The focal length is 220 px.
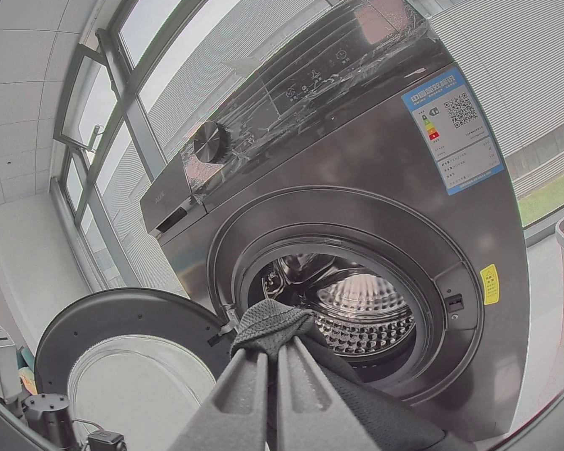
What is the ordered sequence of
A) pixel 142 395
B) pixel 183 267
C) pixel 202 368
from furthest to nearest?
pixel 183 267
pixel 202 368
pixel 142 395

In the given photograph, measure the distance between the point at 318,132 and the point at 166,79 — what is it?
5.232 feet

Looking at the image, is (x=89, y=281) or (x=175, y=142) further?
(x=89, y=281)

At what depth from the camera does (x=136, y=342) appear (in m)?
0.315

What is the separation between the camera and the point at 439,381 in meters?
0.266

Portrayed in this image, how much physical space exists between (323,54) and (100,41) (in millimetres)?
2405

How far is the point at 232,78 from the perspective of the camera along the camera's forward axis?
3.429 ft

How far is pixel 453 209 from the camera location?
19.3cm

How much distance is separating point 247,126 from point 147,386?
0.440m

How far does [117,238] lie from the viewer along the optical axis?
2.101 meters

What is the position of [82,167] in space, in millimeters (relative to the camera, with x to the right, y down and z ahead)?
(-2499, -709, 2052)

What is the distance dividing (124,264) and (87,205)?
3.708ft

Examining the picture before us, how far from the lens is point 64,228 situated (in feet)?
8.298

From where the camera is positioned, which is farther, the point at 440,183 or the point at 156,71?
the point at 156,71

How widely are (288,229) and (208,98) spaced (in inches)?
48.31

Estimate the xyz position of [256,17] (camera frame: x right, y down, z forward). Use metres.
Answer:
(-0.117, -1.104, 0.866)

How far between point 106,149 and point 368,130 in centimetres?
245.3

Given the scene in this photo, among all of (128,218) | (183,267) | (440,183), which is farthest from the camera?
(128,218)

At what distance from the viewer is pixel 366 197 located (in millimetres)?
233

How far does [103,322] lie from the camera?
0.296m

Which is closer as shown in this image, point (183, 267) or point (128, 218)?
point (183, 267)

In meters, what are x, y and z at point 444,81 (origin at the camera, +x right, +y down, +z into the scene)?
(0.157, -0.133, 0.155)

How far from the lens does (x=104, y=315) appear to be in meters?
0.300
